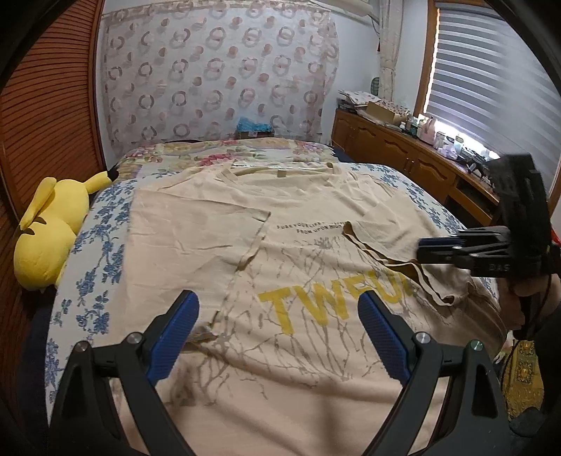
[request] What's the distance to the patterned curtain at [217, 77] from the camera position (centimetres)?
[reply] Around 150.3 cm
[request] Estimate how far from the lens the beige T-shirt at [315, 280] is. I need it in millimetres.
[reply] Around 204 mm
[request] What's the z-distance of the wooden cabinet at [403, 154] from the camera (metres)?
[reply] Around 1.339 m
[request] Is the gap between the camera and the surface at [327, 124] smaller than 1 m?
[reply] No
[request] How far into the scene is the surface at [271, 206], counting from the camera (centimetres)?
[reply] Around 29.2 cm
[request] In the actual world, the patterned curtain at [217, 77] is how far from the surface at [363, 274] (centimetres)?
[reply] Around 203.1 cm
